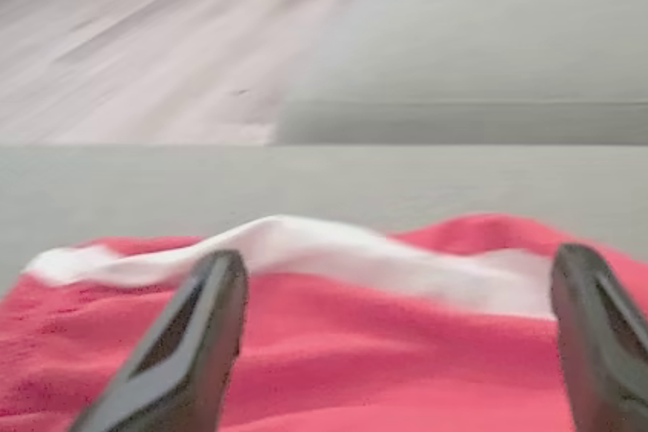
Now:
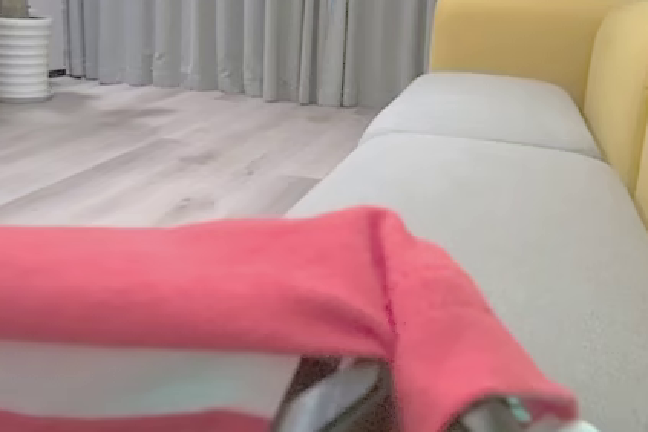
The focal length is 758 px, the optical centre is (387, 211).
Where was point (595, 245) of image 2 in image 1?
out of view
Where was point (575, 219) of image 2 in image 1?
out of view
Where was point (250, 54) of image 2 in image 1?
out of view
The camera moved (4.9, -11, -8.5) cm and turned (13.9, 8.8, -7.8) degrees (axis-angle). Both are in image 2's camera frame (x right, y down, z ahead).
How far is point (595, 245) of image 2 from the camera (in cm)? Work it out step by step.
Match in image 1: out of view, so can't triangulate
Depth by eye ≈ 101.9 cm
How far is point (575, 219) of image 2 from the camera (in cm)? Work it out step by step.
Match in image 1: out of view, so can't triangulate
Depth by eye ≈ 111.3 cm
